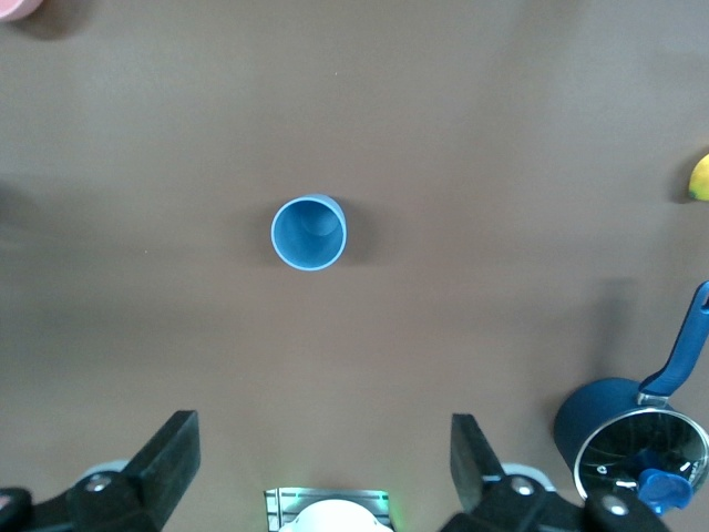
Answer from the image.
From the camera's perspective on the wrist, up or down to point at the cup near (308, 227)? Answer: Up.
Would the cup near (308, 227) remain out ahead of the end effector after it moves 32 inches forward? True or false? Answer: False.
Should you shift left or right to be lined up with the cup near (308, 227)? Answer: Left.
